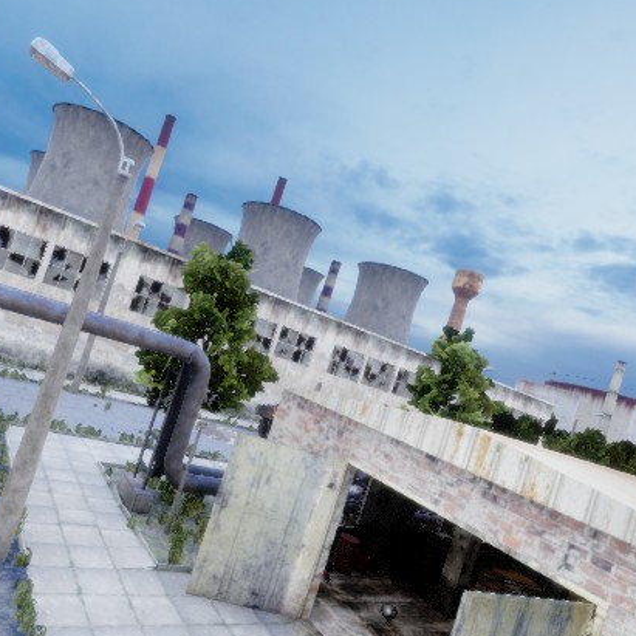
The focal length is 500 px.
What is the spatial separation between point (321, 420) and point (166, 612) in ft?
18.8

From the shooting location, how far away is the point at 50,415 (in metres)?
9.81

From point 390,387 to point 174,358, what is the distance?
34.3 meters

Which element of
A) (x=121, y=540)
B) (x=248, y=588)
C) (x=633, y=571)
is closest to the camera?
(x=633, y=571)

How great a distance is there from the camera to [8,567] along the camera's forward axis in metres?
9.45

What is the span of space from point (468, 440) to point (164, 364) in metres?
10.9

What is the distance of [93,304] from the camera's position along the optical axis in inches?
1216

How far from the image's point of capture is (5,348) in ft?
92.1

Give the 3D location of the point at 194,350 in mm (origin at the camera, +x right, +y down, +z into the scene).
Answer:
(-3896, 1039, 14951)

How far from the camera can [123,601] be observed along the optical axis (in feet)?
32.4

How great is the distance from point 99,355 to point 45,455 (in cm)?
1640

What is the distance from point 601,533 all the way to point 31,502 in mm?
12912

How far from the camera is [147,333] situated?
1407 centimetres

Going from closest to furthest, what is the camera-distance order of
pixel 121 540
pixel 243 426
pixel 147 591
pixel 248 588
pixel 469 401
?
pixel 147 591
pixel 248 588
pixel 121 540
pixel 469 401
pixel 243 426

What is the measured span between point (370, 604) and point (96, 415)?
16.3 meters

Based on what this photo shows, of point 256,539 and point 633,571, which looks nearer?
point 633,571

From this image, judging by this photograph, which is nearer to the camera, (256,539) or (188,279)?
(256,539)

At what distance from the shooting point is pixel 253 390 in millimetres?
17737

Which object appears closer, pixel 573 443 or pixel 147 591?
pixel 147 591

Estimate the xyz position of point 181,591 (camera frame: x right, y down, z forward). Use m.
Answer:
(-3.20, 6.38, 11.08)

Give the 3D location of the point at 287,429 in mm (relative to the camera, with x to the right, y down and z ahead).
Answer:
(-968, 3241, 14224)

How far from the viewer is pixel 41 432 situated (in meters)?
9.70

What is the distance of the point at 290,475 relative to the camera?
38.0 ft
